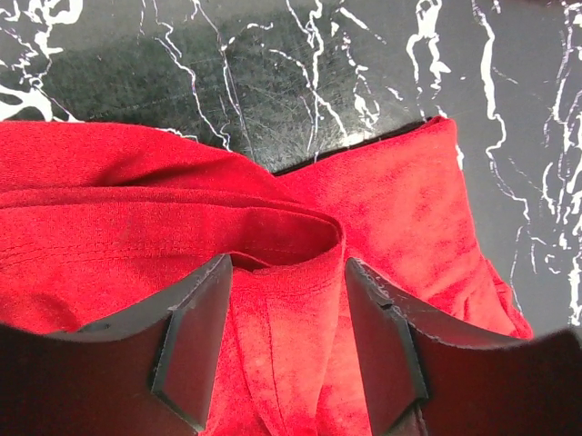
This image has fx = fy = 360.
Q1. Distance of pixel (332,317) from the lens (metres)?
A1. about 0.181 meters

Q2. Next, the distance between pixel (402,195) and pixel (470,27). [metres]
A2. about 0.111 meters

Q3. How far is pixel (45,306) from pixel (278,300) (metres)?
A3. about 0.106 meters

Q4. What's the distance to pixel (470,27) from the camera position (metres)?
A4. about 0.212 meters

